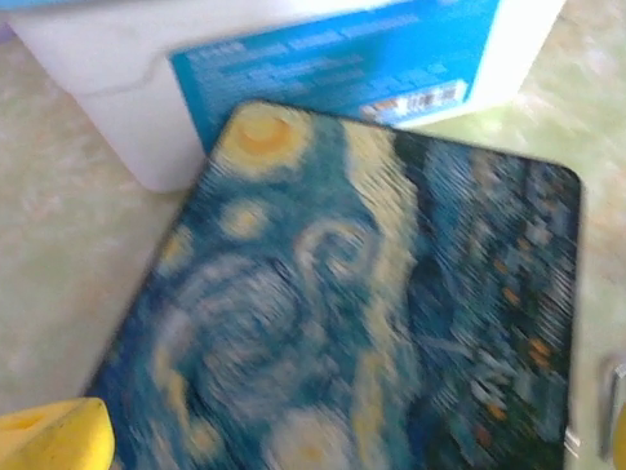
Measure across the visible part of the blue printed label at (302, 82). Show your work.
True size ~ 17.8 cm
Opposite edges: (189, 108), (485, 42)
Apparent size = sqrt((485 - 189)**2 + (108 - 42)**2) = 303 px
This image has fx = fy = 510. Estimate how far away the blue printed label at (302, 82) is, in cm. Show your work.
Distance from the camera = focal length * true size / apparent size = 510 * 17.8 / 303 = 30.0 cm
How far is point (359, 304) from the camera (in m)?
0.207
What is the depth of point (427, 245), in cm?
22.1
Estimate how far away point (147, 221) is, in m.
0.325
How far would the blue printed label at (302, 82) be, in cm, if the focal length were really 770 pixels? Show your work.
Distance from the camera = focal length * true size / apparent size = 770 * 17.8 / 303 = 45.2 cm
